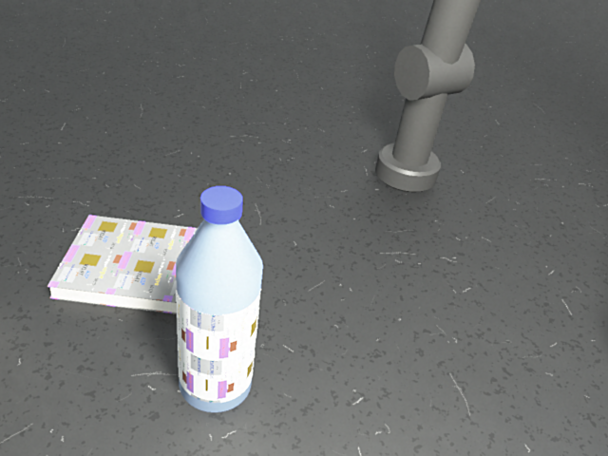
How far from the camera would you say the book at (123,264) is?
62.7 centimeters
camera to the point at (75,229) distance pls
69.2 centimeters
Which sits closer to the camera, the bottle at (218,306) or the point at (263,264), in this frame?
The bottle at (218,306)
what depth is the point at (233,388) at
50.3 centimeters
